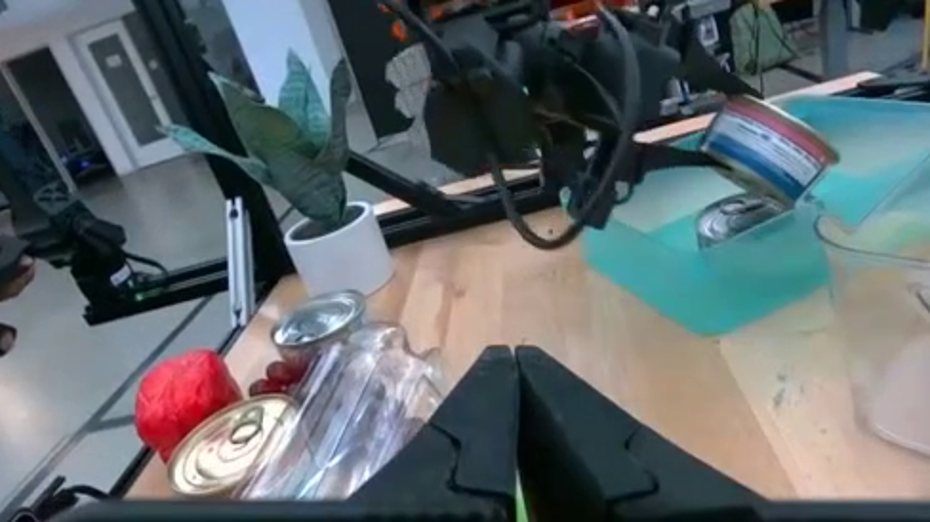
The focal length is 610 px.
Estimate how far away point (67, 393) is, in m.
2.764
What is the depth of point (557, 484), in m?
0.074
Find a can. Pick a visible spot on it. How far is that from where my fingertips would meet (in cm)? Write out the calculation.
Where the fingertips would meet: pixel (508, 367), depth ≈ 10.9 cm
Can: pixel (774, 155), depth ≈ 39.5 cm
Forward = object depth - fingertip depth = 39.5 - 10.9 = 28.6 cm
Right of the fingertips ≈ 20.1 cm
Down from the fingertips ≈ -8.8 cm
Total distance = √(forward² + right² + down²) = √(28.6² + 20.1² + (-8.8)²) = 36.0 cm
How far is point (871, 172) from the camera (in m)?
0.516
